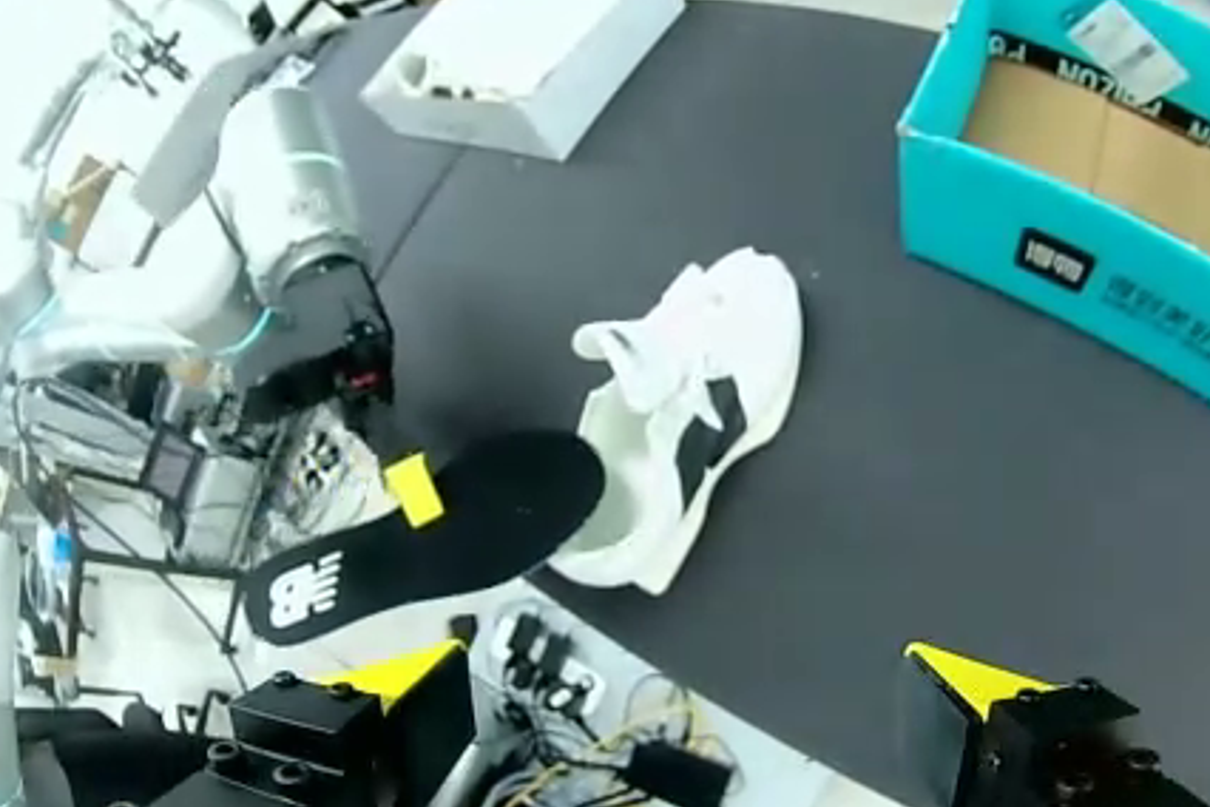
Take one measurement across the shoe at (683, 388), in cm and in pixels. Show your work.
Real span ≈ 25.0 cm
Edges: (662, 593), (696, 268)
Span in the image = √((696 - 662)² + (593 - 268)²) = 327 px
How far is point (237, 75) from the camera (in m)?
1.280
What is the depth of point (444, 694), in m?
0.102
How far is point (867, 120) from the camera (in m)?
0.517
